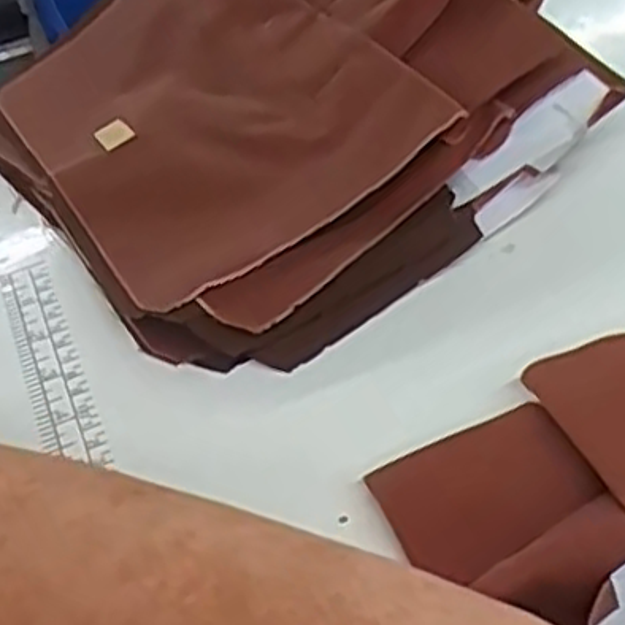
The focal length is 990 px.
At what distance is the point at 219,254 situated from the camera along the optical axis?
0.39 meters

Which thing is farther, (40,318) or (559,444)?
(40,318)

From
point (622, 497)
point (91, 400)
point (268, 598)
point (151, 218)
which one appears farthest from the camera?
point (151, 218)

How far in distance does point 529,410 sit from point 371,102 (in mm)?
152

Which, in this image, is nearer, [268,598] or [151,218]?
[268,598]

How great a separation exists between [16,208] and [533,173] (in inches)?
9.52

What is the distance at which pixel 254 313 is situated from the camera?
380mm

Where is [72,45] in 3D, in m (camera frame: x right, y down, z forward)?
(-0.133, -0.148, 0.545)

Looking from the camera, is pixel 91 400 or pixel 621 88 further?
pixel 621 88

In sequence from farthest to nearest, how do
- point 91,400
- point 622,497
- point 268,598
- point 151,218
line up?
point 151,218
point 91,400
point 622,497
point 268,598

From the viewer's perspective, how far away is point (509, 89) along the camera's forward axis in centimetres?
41.7

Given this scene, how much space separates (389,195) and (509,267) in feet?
0.19

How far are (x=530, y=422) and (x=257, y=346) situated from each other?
0.345ft

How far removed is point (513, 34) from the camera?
42.6 cm

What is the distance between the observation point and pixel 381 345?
15.21 inches

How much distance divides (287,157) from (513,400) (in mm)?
142

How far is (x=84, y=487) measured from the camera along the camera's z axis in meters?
0.27

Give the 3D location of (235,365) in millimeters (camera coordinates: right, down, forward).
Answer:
(-30, 20, 382)

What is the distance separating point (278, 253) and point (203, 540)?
160 millimetres

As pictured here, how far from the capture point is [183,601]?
24.3cm

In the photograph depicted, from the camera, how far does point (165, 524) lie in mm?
257

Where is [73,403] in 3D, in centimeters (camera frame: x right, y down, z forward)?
(-9.3, 3.5, 38.4)

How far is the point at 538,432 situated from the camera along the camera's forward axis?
34.2cm
